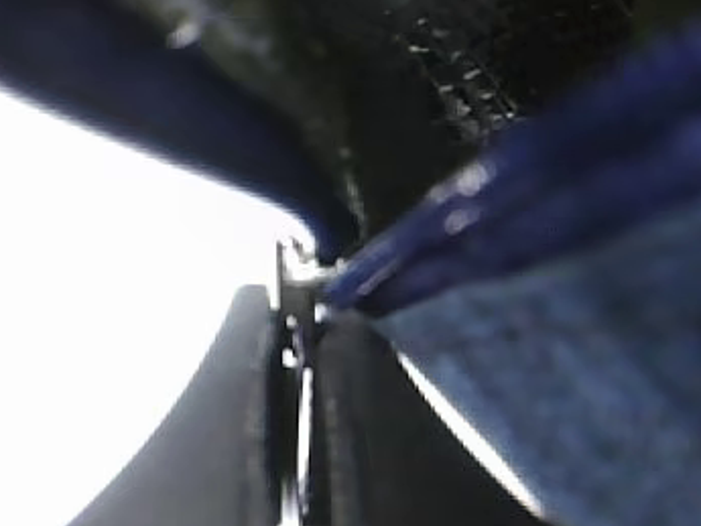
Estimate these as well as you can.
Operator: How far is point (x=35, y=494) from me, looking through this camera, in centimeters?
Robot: 23.2
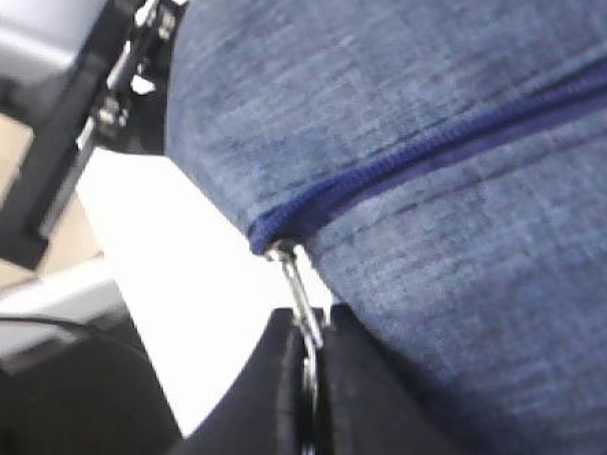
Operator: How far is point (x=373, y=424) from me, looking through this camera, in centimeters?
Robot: 8.1
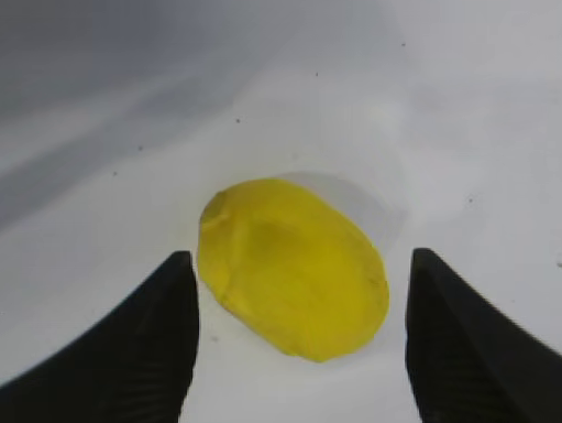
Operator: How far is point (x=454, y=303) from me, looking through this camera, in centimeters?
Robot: 9.3
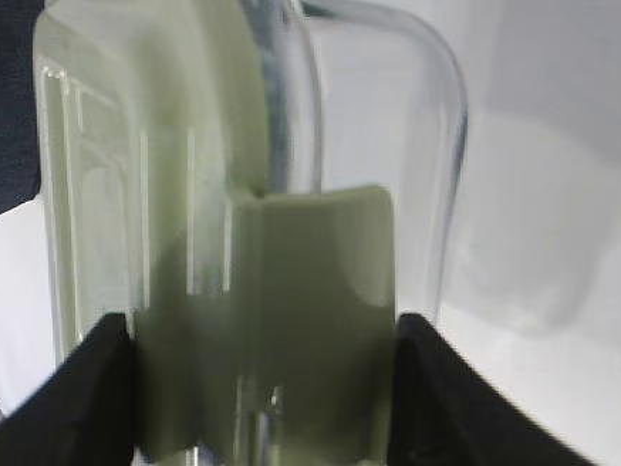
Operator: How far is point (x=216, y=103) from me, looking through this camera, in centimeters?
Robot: 9.2
